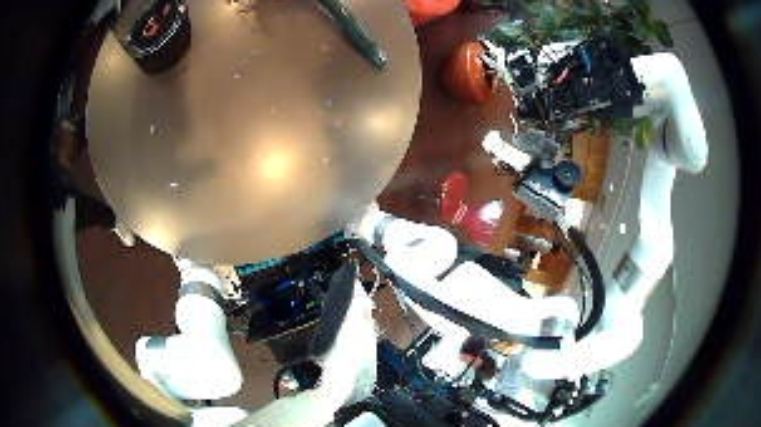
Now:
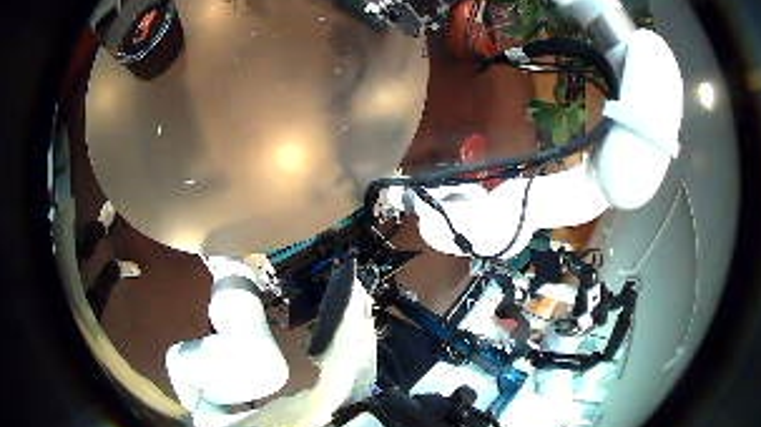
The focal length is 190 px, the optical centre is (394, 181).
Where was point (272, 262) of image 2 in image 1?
[239, 274]
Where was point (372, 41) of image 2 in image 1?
[370, 74]
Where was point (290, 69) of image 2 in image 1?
[289, 90]
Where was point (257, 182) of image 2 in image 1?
[238, 194]
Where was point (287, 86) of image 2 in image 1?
[283, 107]
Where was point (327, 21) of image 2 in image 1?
[328, 50]
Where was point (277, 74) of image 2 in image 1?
[276, 92]
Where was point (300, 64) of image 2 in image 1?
[299, 87]
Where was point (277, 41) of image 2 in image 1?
[282, 60]
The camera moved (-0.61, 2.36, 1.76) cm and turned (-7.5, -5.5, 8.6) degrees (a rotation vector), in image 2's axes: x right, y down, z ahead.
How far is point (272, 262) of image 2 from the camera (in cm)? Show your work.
Same point in image 1: (239, 274)
Lens distortion: too large to triangulate
Estimated depth ≈ 38.7 cm
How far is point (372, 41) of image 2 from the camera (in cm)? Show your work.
Same point in image 1: (370, 74)
Lens distortion: too large to triangulate
Estimated depth ≈ 40.2 cm
